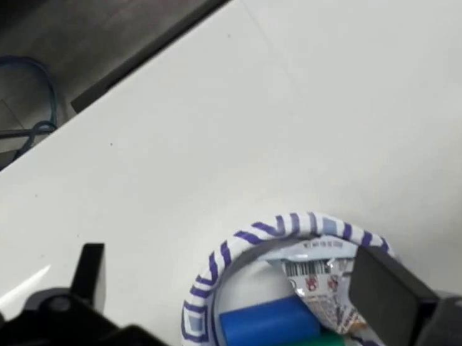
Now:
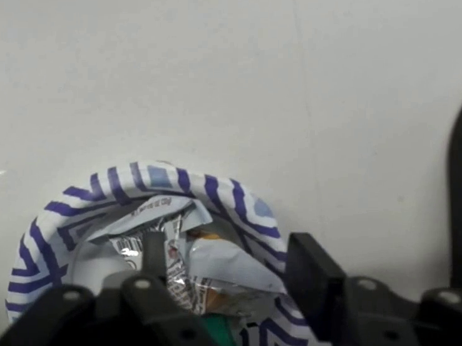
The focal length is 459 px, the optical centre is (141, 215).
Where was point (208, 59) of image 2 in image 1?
[276, 187]
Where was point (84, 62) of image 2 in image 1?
[191, 224]
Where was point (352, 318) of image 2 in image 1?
on the gripper
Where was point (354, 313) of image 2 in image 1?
on the gripper
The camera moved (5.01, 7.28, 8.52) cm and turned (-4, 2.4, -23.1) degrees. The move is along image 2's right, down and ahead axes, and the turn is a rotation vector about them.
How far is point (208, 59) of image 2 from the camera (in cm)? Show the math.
Match in image 1: (276, 187)
Lens distortion: small
Corrected for the turn = (276, 187) rotated by (4, -2.4, 23.1) degrees = (263, 207)
Disparity in y = 207 − 59 = 148 px
Pixels from centre = 207 − 215 = -8 px
Depth = (focal length × move down − pixels from centre × move ahead) / disparity = (459 × 7.28 − (-8) × 8.52) / 148 = (3341.52 − (-68.16)) / 148 = 3409.68 / 148 = 23.0 cm
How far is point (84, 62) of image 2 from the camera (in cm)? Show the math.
Match in image 1: (191, 224)
Lens distortion: small
Corrected for the turn = (191, 224) rotated by (4, -2.4, 23.1) degrees = (171, 208)
Disparity in y = 208 − 62 = 146 px
Pixels from centre = 208 − 215 = -7 px
Depth = (focal length × move down − pixels from centre × move ahead) / disparity = (459 × 7.28 − (-7) × 8.52) / 146 = (3341.52 − (-59.64)) / 146 = 3401.16 / 146 = 23.3 cm
